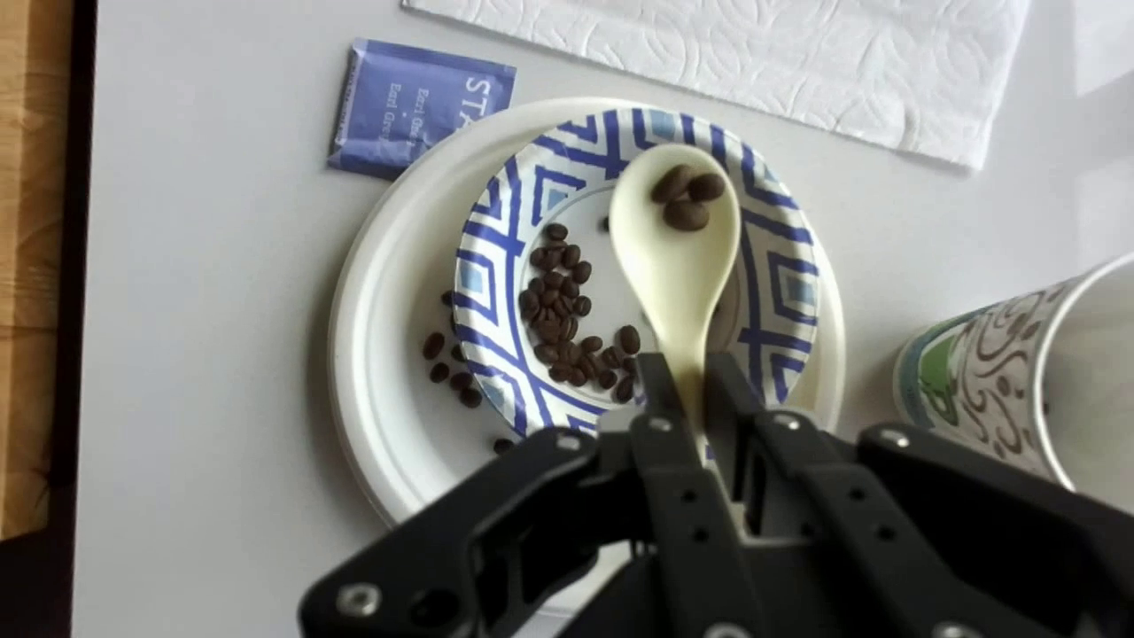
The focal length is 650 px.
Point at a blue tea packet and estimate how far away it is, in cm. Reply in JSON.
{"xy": [419, 91], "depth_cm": 29.7}
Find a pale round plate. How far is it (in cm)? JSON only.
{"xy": [553, 182], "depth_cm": 26.9}
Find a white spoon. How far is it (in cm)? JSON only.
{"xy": [675, 262], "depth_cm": 17.1}
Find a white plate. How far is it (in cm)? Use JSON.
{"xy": [415, 437], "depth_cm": 29.5}
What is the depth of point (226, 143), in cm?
30.3
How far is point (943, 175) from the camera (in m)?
0.29
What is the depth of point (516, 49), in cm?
29.8
